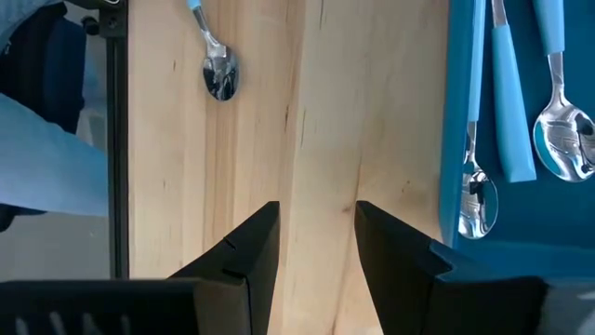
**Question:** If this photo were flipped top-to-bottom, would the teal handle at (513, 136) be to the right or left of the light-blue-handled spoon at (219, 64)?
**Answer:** right

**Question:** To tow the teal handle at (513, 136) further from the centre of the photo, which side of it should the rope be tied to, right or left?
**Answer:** right

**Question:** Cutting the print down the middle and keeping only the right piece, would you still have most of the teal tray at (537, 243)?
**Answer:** yes

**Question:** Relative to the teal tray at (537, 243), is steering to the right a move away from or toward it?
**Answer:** toward

